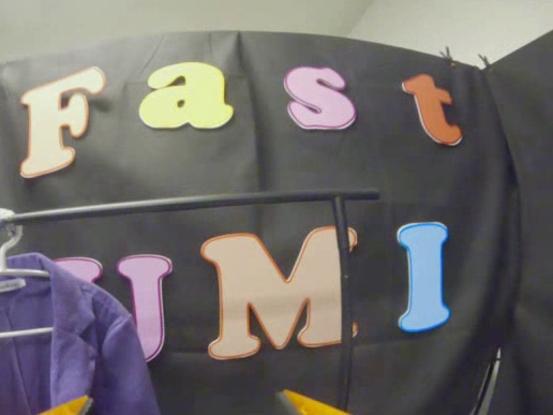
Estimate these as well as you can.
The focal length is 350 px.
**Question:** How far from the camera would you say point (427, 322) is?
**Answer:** 85.7 cm

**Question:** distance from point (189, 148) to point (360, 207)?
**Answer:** 48.0 cm

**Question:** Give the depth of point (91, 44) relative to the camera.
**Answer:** 91.9 cm

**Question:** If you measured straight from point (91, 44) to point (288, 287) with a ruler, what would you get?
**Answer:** 106.7 cm

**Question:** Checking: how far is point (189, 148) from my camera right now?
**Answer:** 85.9 cm

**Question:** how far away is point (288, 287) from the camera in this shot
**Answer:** 81.4 cm

